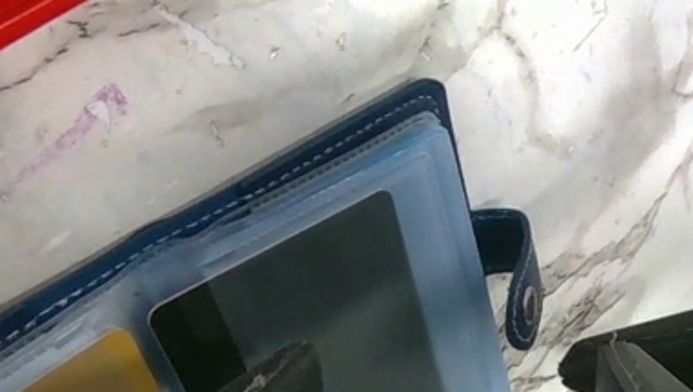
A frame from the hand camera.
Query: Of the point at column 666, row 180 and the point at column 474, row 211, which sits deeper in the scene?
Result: point at column 666, row 180
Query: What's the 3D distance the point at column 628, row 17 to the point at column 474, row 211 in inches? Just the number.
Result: 3.4
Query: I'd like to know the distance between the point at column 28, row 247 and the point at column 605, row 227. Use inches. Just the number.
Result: 7.2
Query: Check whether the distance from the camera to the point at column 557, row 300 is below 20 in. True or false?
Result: true
